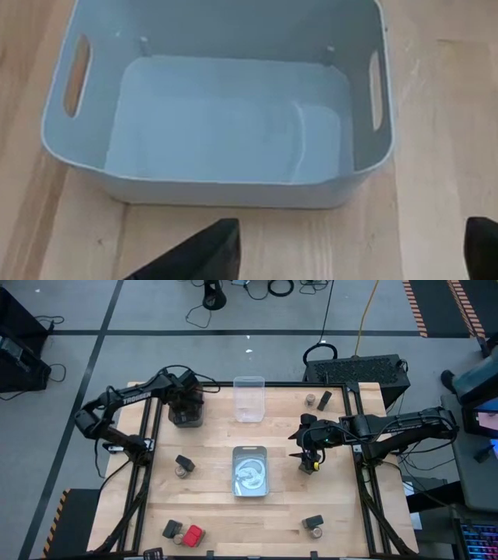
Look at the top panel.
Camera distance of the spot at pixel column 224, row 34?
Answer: 13.7 inches
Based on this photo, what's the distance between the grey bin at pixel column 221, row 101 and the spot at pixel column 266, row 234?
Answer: 4.3 inches
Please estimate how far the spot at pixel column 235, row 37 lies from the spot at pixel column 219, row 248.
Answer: 11.0 inches
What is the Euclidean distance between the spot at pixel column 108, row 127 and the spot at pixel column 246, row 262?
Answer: 5.5 inches
